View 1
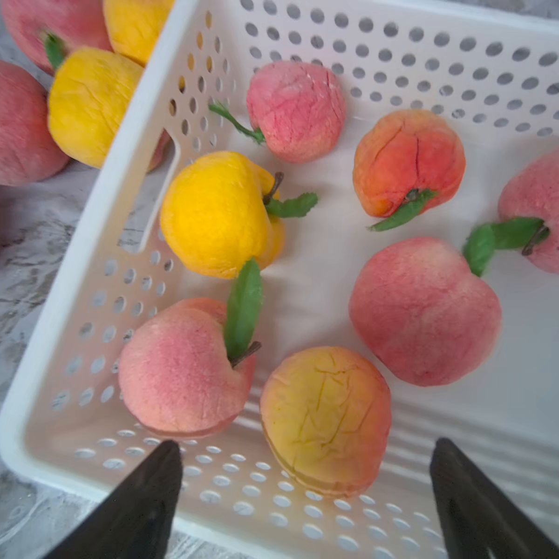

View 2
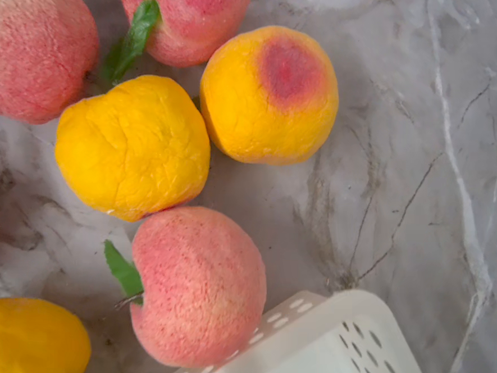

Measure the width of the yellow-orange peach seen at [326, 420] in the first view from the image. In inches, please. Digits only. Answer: 2.5
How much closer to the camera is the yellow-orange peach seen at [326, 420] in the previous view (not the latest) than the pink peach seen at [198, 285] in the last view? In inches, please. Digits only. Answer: 0.8
